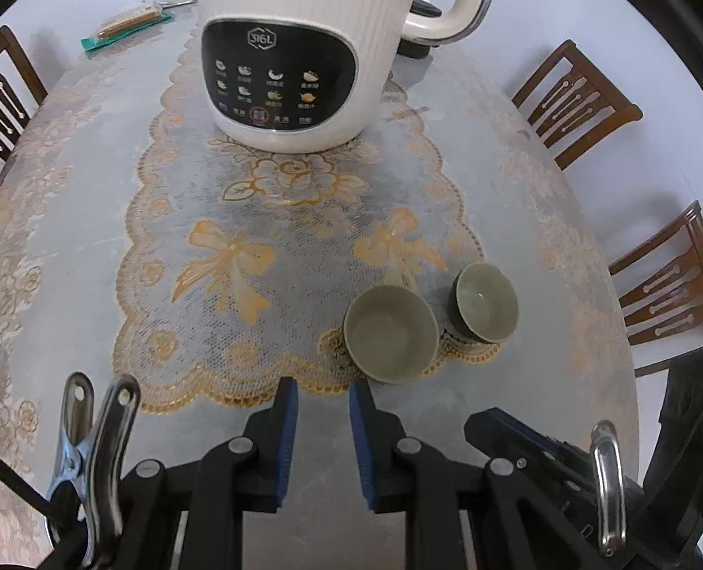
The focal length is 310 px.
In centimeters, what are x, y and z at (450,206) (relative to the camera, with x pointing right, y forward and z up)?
(9.3, 27.1, 7.5)

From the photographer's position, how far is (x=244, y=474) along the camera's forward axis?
0.213 ft

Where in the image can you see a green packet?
(126,23)

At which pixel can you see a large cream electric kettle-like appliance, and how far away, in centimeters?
(294, 53), 14.6 centimeters

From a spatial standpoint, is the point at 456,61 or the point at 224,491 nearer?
the point at 224,491

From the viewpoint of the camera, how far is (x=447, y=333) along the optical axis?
0.218 m

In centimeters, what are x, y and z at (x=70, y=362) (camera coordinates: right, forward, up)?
(-19.8, 14.2, -5.1)

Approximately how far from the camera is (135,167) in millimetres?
213

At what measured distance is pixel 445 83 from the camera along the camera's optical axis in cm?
38.7

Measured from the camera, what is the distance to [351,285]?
215mm

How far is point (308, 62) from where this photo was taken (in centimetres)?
15.5

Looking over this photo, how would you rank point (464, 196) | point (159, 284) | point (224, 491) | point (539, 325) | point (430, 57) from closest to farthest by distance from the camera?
point (224, 491) < point (159, 284) < point (539, 325) < point (464, 196) < point (430, 57)

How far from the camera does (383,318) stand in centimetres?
19.3

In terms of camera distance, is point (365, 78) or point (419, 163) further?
point (419, 163)

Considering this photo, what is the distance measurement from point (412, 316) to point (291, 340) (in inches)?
3.07

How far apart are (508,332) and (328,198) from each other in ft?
0.561

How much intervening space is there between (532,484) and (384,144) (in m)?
0.297

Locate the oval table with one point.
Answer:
[59, 247]

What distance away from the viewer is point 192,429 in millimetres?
153

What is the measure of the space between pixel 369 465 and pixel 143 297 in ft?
0.610
